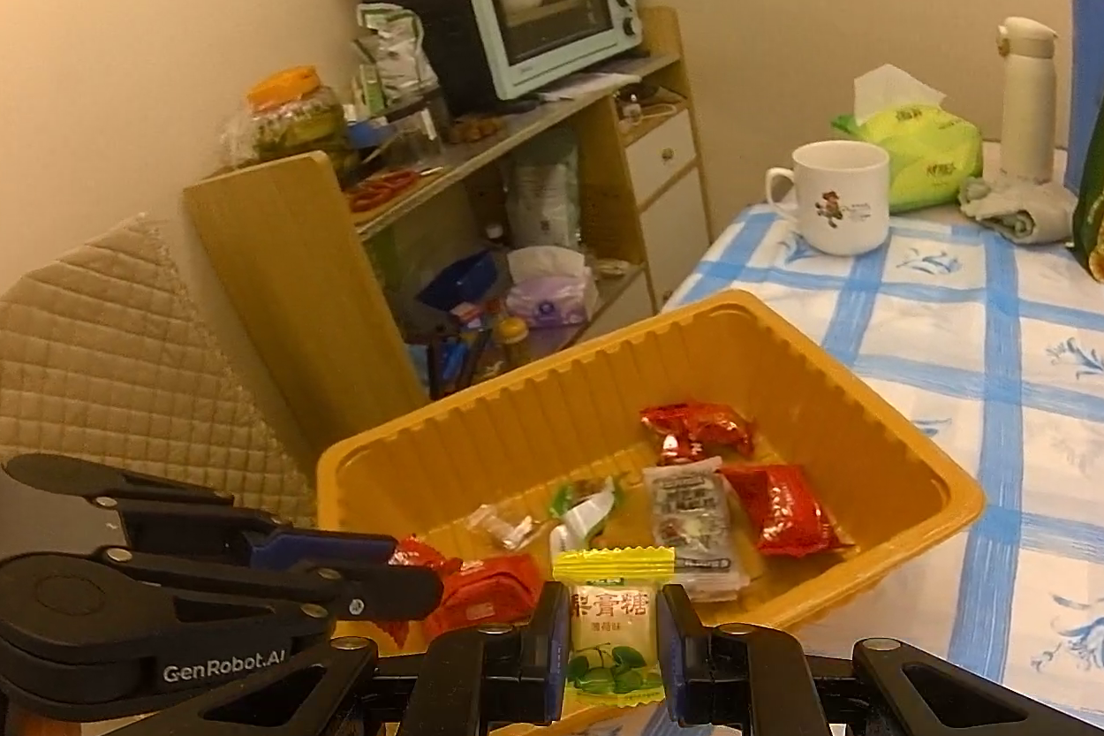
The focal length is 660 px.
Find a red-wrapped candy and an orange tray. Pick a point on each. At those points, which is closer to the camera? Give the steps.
Red-wrapped candy: pixel (792, 526), depth ≈ 30.0 cm
Orange tray: pixel (503, 442), depth ≈ 37.9 cm
Compare the depths: 30.0 < 37.9
Closer to the camera: red-wrapped candy
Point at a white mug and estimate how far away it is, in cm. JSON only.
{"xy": [836, 211], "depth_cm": 49.7}
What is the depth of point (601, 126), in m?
1.08
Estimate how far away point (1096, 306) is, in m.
0.42
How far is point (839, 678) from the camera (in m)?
0.09
